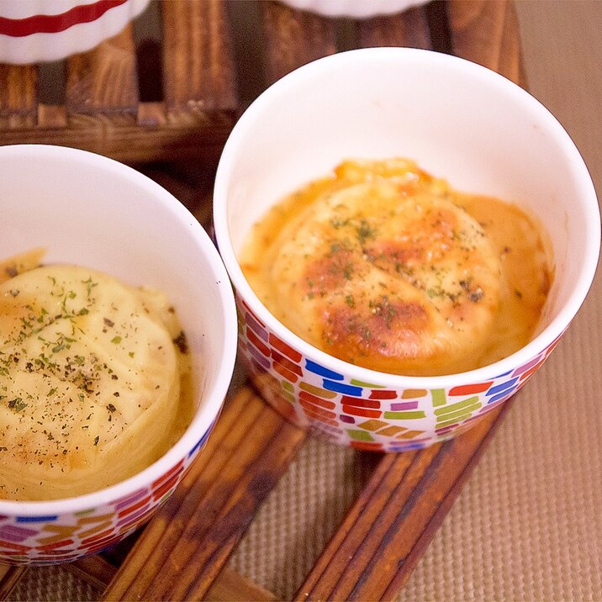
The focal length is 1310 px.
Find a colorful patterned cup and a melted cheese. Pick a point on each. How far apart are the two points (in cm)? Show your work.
Colorful patterned cup: at (446, 145), depth ≈ 33.0 cm
Melted cheese: at (400, 271), depth ≈ 30.4 cm
Gap in the image plane ≈ 3.5 cm
Depth gap = 33.0 - 30.4 = 2.6 cm
Total distance = sqrt(gap in the image plane^2 + depth gap^2) = sqrt(3.5^2 + 2.6^2) = 4.4 cm
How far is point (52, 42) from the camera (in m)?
0.301
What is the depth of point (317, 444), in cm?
31.8
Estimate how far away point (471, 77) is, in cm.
31.1
